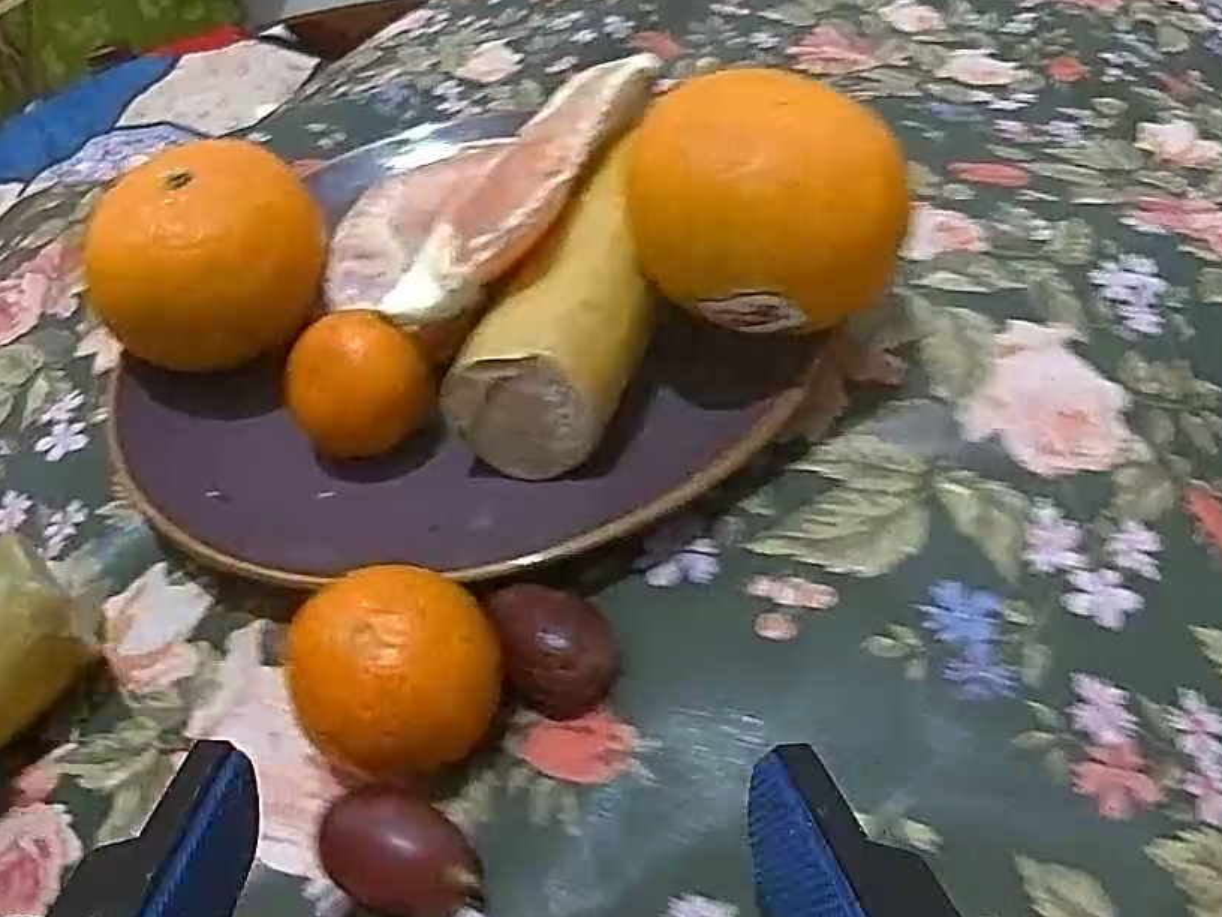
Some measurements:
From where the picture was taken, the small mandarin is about 7.8 inches away.
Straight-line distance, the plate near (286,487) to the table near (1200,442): 8.5 inches.
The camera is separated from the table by 6.6 inches.
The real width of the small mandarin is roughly 1.3 inches.
